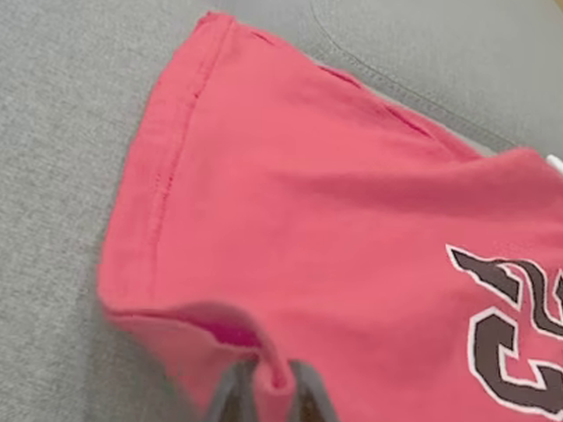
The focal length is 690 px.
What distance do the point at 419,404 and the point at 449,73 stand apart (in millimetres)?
487

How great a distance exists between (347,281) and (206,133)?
0.08 meters

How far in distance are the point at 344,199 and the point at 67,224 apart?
120 mm

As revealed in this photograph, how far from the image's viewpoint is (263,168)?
0.27m

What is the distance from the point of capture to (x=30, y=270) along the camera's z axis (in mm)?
190

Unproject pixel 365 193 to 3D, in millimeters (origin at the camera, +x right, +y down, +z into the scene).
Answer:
(35, -7, 292)

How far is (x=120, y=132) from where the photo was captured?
25.8cm

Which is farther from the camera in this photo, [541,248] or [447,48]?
[447,48]

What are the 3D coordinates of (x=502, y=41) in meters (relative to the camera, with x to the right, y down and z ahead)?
(0.233, -0.177, 0.766)

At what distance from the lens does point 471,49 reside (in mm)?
703

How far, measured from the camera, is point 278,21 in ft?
2.23

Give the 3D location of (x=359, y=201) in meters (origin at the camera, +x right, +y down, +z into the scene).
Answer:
(0.032, -0.003, 0.291)

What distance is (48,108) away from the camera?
0.25 metres

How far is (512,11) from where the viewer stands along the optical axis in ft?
2.97

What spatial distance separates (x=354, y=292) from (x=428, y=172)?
3.94 inches

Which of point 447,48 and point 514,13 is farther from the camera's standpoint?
point 514,13

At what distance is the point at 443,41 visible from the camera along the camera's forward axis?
682 millimetres

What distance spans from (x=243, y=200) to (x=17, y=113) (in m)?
0.08

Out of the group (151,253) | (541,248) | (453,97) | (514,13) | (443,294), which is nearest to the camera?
(151,253)

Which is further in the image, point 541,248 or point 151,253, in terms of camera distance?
point 541,248

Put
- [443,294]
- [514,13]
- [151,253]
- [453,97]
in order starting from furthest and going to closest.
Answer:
[514,13] > [453,97] > [443,294] > [151,253]

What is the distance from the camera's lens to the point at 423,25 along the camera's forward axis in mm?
693
